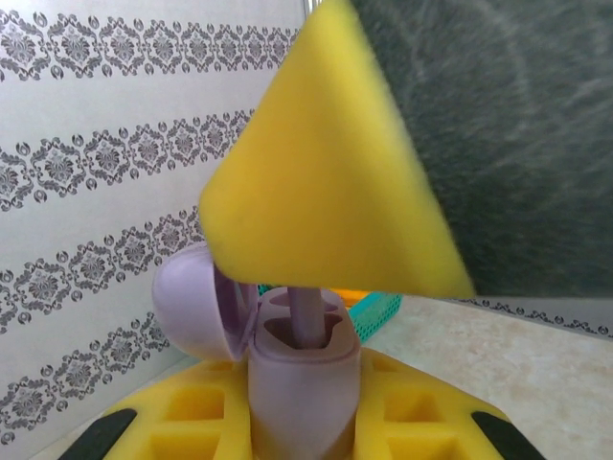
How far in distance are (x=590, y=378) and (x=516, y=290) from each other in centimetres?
58.7

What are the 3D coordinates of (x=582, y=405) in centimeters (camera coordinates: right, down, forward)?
(33.1, 20.2, 43.6)

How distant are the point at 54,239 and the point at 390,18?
0.528 m

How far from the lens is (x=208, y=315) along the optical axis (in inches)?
2.48

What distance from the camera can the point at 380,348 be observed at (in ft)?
1.908

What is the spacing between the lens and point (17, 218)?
431mm

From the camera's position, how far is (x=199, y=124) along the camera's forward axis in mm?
596

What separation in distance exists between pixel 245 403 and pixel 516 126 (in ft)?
0.192

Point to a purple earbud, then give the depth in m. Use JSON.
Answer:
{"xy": [306, 321], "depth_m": 0.067}

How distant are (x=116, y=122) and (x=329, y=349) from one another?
0.532 metres

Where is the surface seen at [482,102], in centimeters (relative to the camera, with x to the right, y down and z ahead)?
(1.7, -1.2, 3.5)

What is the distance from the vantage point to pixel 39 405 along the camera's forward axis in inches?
18.47

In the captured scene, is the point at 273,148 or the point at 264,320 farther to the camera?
the point at 264,320

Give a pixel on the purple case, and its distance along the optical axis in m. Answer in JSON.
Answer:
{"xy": [305, 384], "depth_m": 0.059}

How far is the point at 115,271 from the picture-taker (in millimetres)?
523

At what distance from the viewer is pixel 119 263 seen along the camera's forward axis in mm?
525

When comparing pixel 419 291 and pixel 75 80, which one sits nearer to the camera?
pixel 419 291

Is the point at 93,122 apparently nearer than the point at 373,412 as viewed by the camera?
No

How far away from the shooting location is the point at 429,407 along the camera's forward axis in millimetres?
67

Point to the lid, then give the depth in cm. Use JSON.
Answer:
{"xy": [192, 302], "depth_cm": 6.3}
